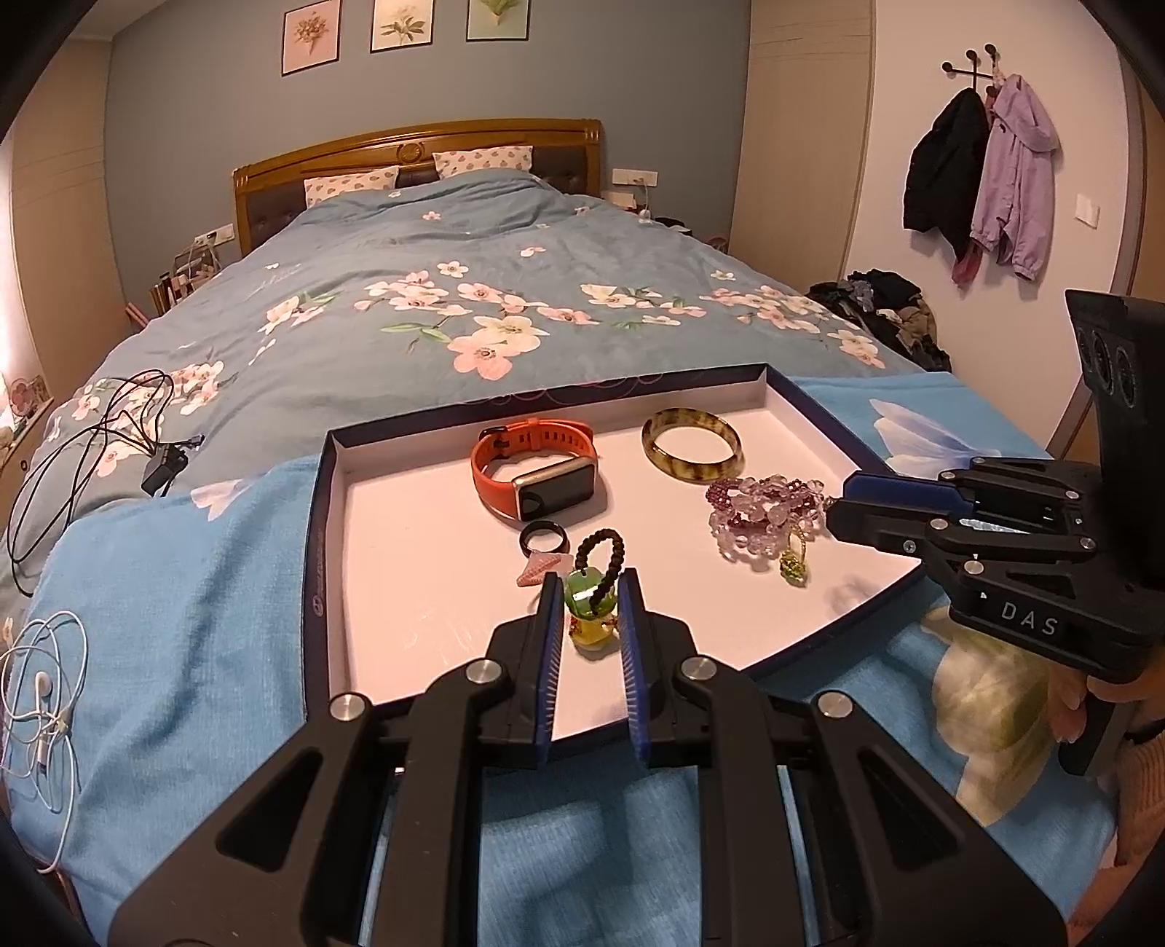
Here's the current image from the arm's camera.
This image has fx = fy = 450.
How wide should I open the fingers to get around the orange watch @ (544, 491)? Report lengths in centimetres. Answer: 6.1 cm
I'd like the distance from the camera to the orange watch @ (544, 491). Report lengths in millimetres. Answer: 212 mm
